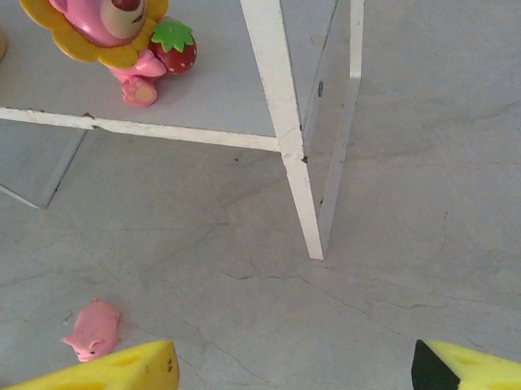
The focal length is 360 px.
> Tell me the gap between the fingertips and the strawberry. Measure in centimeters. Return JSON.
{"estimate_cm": 13.9}
